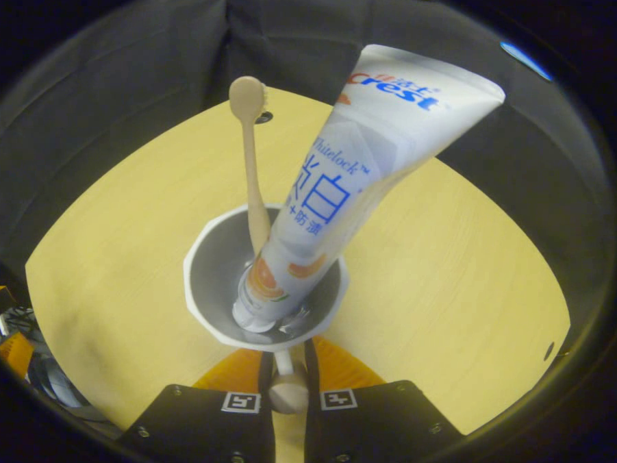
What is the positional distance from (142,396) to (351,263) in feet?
1.004

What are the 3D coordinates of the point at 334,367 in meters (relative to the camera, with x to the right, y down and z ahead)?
(0.015, 0.071, 0.087)

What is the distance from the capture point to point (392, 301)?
0.760 feet

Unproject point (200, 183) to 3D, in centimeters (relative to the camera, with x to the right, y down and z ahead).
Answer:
(-14.9, -8.2, 28.9)

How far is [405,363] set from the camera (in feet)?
0.625

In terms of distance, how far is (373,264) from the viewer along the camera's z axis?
25.5 centimetres

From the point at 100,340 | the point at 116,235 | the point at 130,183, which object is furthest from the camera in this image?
the point at 130,183

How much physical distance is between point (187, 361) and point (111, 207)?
0.985ft

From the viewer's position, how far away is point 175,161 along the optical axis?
0.317 metres

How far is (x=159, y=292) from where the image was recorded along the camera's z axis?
0.657 ft

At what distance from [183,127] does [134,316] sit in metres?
0.423

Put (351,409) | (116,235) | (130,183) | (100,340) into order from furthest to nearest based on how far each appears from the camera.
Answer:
(130,183)
(116,235)
(100,340)
(351,409)

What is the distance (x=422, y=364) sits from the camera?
0.188 meters

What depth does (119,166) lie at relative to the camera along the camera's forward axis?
0.318 metres

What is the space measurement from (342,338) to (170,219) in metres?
0.262

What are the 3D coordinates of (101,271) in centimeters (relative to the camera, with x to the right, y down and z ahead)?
(-27.8, 5.4, 20.3)

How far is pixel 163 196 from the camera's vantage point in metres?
0.275

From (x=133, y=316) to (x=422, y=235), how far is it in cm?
38.1

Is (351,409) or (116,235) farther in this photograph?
(116,235)

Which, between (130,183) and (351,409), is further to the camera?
(130,183)

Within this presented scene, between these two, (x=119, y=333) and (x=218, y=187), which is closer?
(x=119, y=333)

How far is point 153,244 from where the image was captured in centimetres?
23.2

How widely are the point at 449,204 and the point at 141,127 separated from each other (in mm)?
1044
